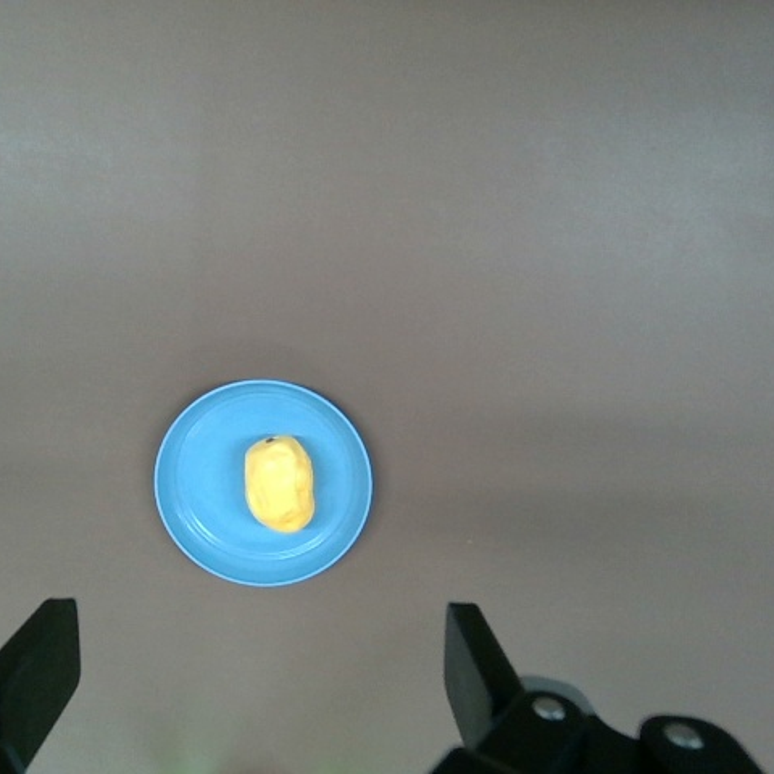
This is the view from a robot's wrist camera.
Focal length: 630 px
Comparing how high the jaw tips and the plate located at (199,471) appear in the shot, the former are lower.
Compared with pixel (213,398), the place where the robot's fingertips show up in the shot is lower.
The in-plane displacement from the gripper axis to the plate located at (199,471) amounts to 88 millimetres left and 66 millimetres down.
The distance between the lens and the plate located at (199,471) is 586 millimetres.
